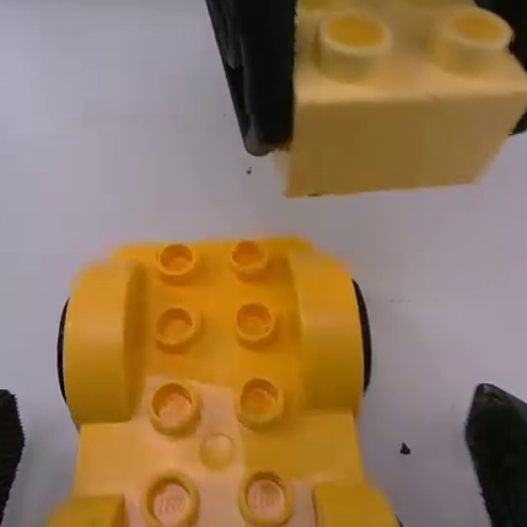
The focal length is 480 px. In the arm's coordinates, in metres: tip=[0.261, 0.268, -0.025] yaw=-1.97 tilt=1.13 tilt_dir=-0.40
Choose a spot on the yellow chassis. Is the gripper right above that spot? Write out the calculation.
Yellow chassis: pixel (213, 318)
Spot straight below the gripper: (242, 414)
Gap right in the image ≈ -0.006 m
Gap up in the image ≈ 0.018 m
Image right, in the arm's axes = (cos(yaw), sin(yaw)) = (cos(-1.97), sin(-1.97)) = (-0.389, -0.921)
Image up, in the arm's axes = (-sin(yaw), cos(yaw)) = (0.921, -0.389)
Move = gap right × image right + gap up × image up = -0.006 × (-0.389, -0.921) + 0.018 × (0.921, -0.389) = (0.019, -0.001) m
New position = tip + move = (0.261, 0.268) + (0.019, -0.001) = (0.280, 0.267) m
Length of the move = √(0.019² + (-0.001)²) = 0.019 m
Lined up (within 0.02 m)? 0.019 < 0.02, so yes
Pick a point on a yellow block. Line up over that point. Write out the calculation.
Yellow block: pixel (396, 109)
Spot straight below the gripper: (242, 414)
Gap right in the image ≈ 0.021 m
Gap up in the image ≈ 0.021 m
Image right, in the arm's axes = (cos(yaw), sin(yaw)) = (cos(-1.97), sin(-1.97)) = (-0.389, -0.921)
Image up, in the arm's axes = (-sin(yaw), cos(yaw)) = (0.921, -0.389)
Move = gap right × image right + gap up × image up = 0.021 × (-0.389, -0.921) + 0.021 × (0.921, -0.389) = (0.011, -0.028) m
New position = tip + move = (0.261, 0.268) + (0.011, -0.028) = (0.272, 0.240) m
Length of the move = √(0.011² + (-0.028)²) = 0.030 m
Already lined up (within 0.02 m)? 0.030 ≥ 0.02, so no
